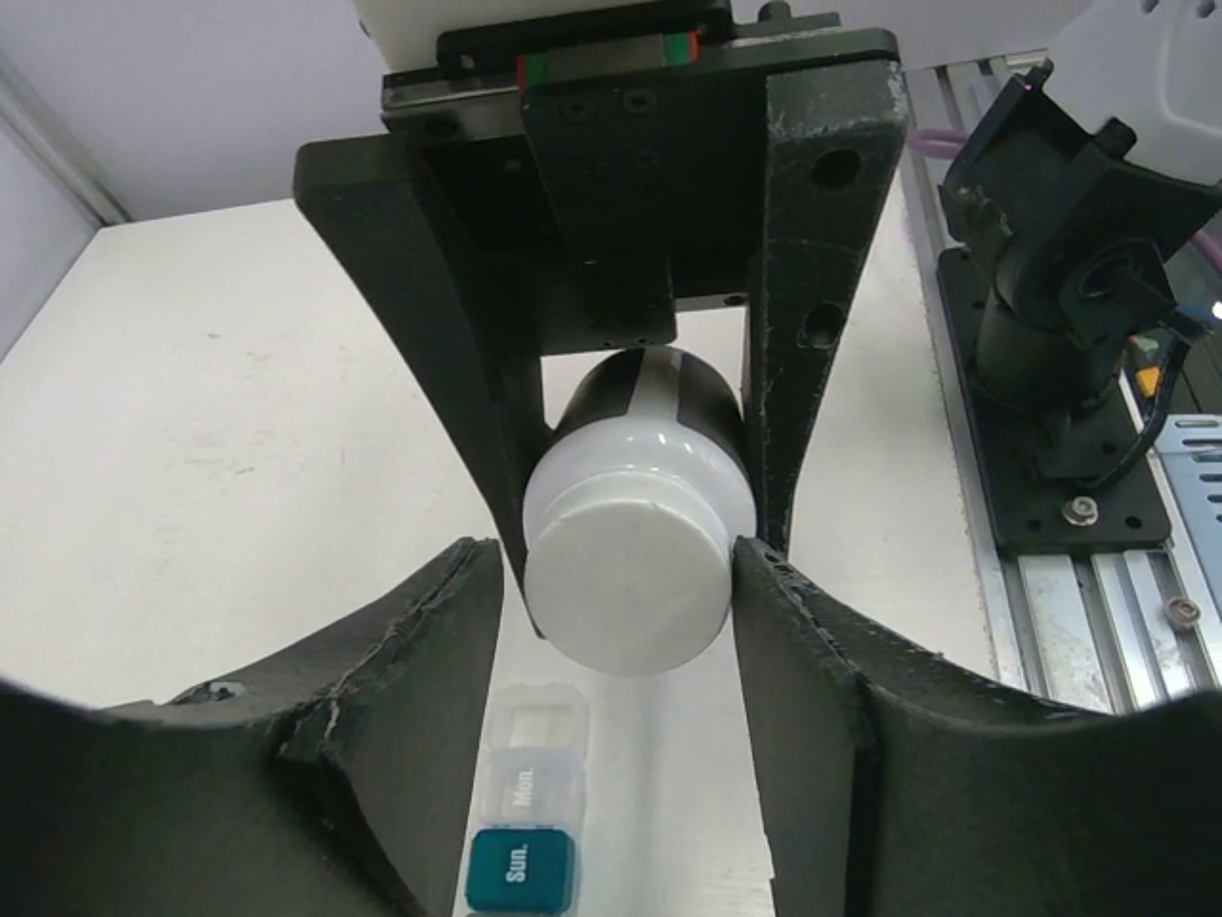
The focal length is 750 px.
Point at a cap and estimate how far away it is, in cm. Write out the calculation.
Pixel: (627, 597)
Opposite edges: (526, 573), (730, 573)
Apparent size = 730 - 526 = 204 px
Real size ≈ 3.9 cm
Distance = focal length × real size / apparent size = 750 × 3.9 / 204 = 14.3 cm
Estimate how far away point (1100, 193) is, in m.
0.255
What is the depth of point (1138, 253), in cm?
27.0
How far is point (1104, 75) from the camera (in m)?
0.253
